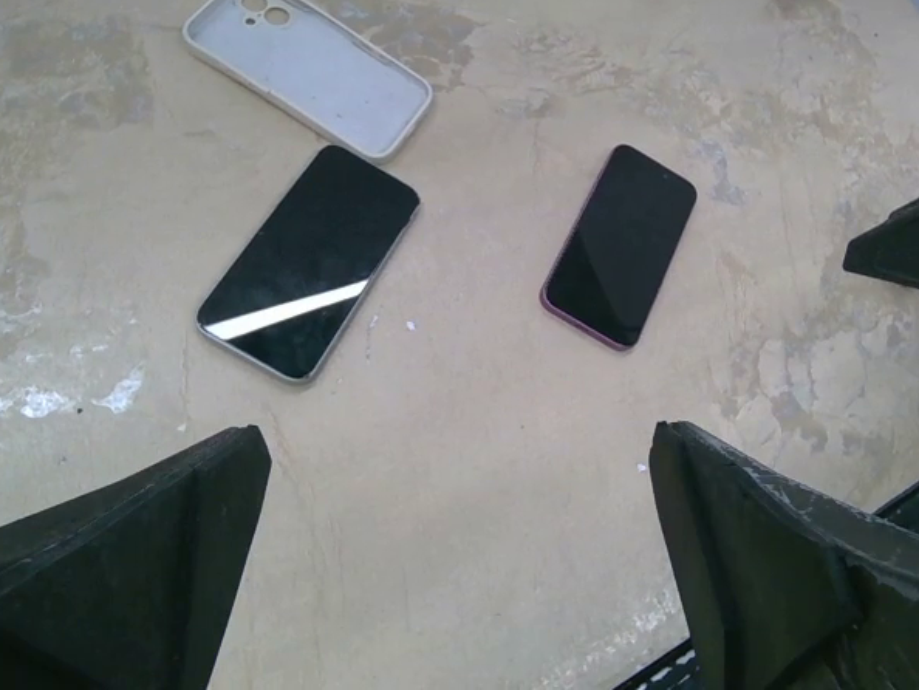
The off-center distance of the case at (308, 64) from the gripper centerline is 11.4 cm to the left.
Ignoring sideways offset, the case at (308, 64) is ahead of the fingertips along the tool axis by 33.6 cm.
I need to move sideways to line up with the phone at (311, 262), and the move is 9.8 cm to the left.
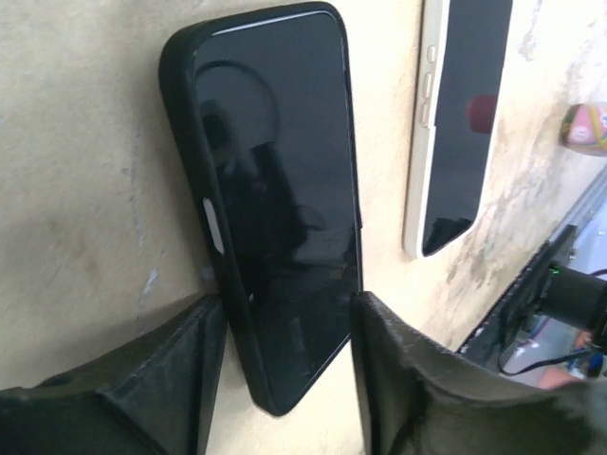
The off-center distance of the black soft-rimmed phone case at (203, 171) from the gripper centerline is 2.3 cm to the left.
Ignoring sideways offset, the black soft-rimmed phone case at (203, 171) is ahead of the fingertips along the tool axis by 0.9 cm.
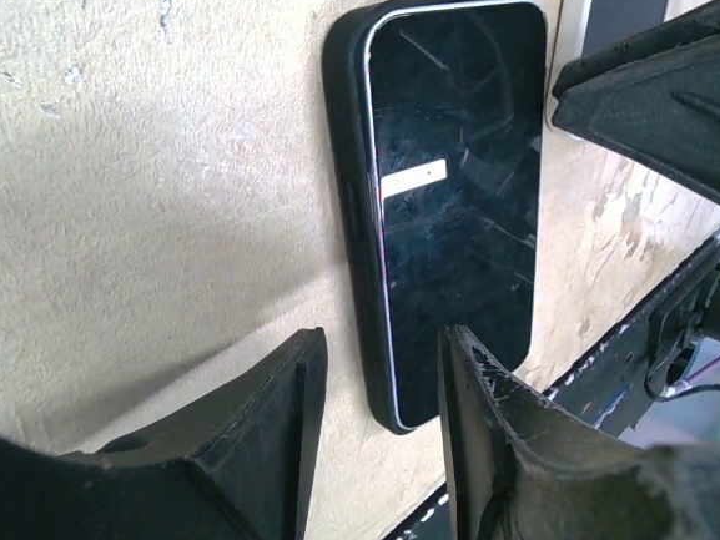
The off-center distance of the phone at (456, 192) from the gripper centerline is 2.2 cm to the right.
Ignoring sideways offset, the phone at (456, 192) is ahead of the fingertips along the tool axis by 5.1 cm.
